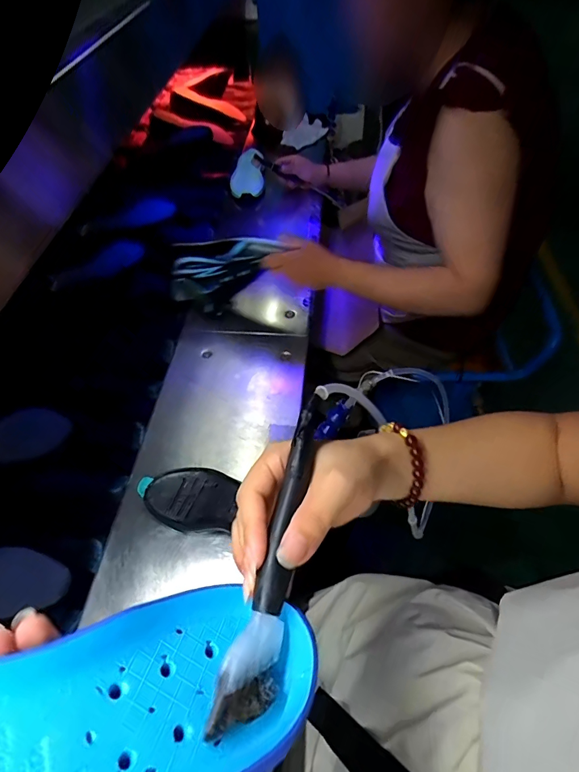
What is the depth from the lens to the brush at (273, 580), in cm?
22.7
